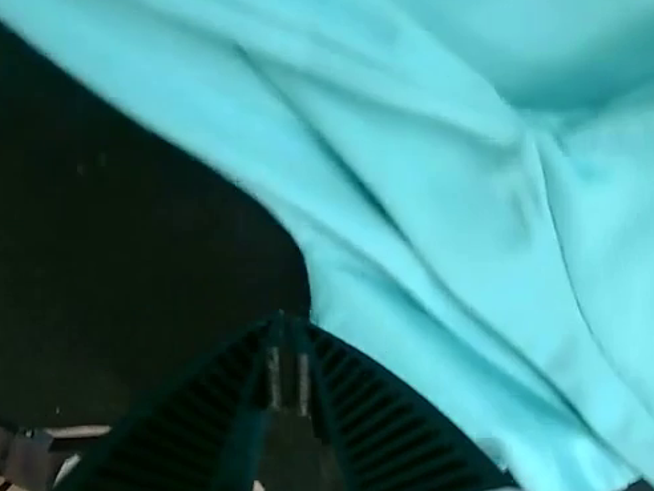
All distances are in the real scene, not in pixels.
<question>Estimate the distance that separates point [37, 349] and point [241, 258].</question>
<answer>about 9.5 centimeters</answer>
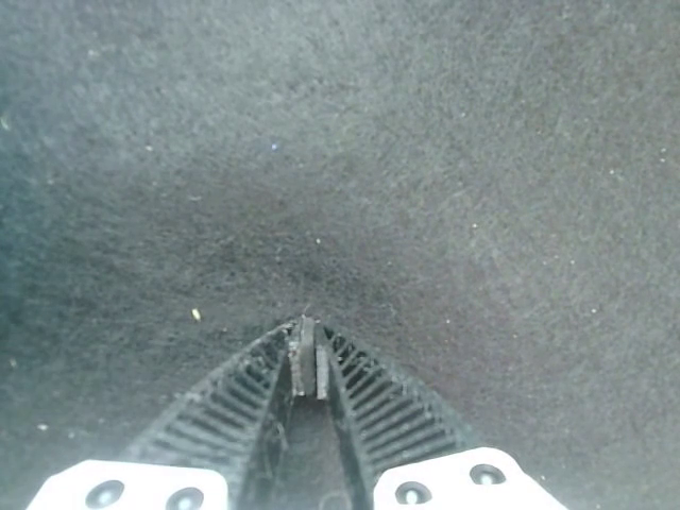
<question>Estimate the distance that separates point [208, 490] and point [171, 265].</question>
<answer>about 7.9 centimeters</answer>
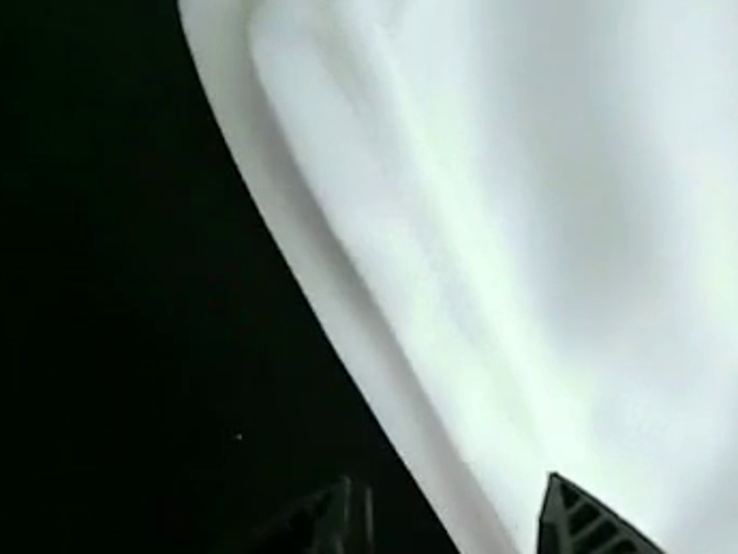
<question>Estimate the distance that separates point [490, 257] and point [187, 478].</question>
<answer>about 6.6 centimeters</answer>
